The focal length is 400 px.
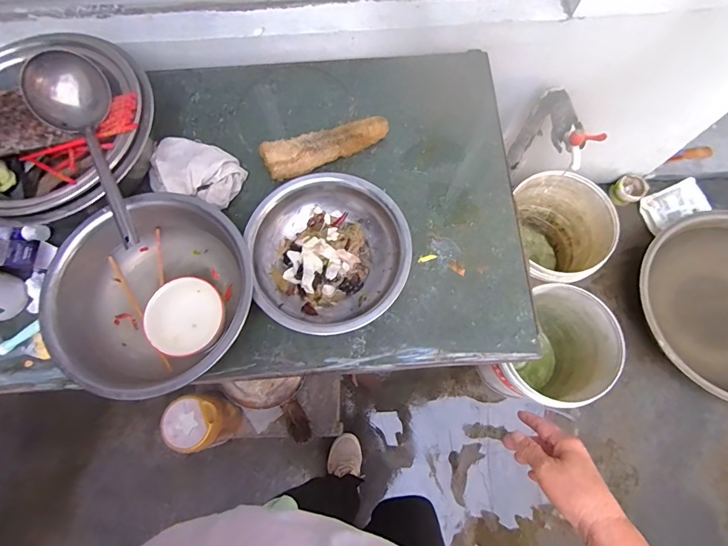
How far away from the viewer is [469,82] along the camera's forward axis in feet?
2.70

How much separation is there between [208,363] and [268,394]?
478mm

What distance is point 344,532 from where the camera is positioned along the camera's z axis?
322 millimetres

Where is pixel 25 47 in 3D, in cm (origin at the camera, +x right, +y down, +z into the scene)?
(-60.8, -40.5, 72.0)

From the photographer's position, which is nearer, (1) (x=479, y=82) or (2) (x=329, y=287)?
(2) (x=329, y=287)

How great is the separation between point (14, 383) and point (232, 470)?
71.6 cm

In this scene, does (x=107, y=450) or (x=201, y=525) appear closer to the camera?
(x=201, y=525)

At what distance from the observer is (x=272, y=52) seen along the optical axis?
81.6 cm

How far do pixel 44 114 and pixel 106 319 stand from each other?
35.3cm

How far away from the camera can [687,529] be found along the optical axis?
1207mm

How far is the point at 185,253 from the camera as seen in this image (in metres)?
0.71

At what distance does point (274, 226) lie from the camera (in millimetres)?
701

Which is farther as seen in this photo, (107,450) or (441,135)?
(107,450)

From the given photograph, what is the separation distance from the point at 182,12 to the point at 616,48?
0.93 m

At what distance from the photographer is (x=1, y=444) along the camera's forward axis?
1.29 m

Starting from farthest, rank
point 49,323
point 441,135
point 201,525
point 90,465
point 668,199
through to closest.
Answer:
point 668,199 → point 90,465 → point 441,135 → point 49,323 → point 201,525

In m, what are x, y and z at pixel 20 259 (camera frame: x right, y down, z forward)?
(-0.605, -0.024, 0.706)

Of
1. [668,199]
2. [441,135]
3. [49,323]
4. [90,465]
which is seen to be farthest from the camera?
[668,199]

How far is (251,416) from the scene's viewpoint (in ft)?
3.59

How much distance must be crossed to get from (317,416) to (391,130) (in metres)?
0.77

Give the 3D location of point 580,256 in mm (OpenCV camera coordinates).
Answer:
(695, -52, 1289)

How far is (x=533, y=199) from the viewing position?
4.053 ft

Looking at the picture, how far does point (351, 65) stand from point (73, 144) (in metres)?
0.54
